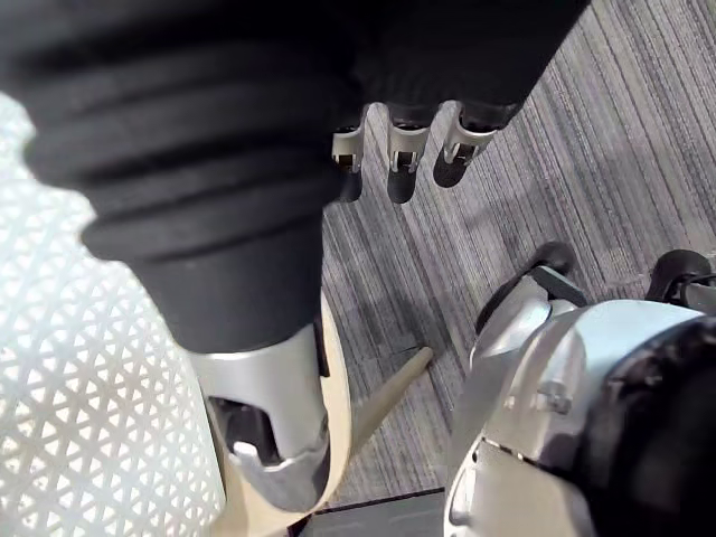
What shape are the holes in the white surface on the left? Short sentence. The holes are mostly triangular.
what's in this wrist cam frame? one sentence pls A black and silver robot hand is in the foreground, with a white perforated object on the left, a light wooden edge and leg below it, silver and black robot-like parts at lower right, and a grey striped floor underneath.
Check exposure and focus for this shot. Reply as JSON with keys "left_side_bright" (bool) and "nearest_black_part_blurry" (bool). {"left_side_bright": true, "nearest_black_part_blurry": true}
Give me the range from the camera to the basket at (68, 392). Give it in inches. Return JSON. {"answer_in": 6.9}
